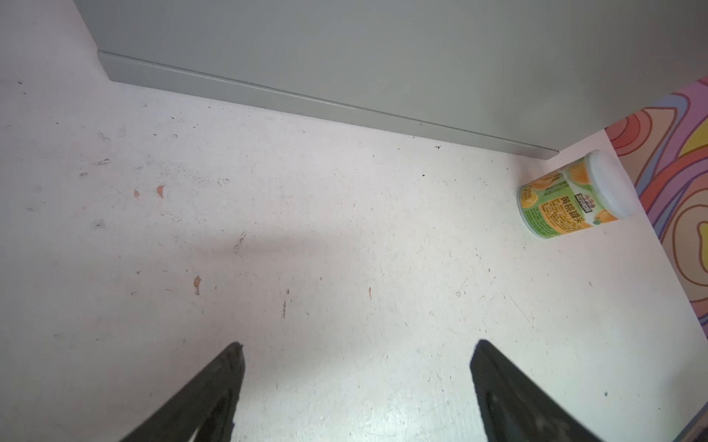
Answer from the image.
From where the picture was taken, point (109, 355) is about 5.2in away.
Looking through the camera, point (488, 261) is about 10.7in away.
Between point (129, 339) and point (109, 355), the distance is 0.4in.
The straight-line distance between point (321, 276) and point (235, 287) is 2.4in.
Along the viewing axis, point (321, 276) lies beyond point (235, 287) by 1.0in.
In camera coordinates, point (205, 210) has a depth of 6.8in.
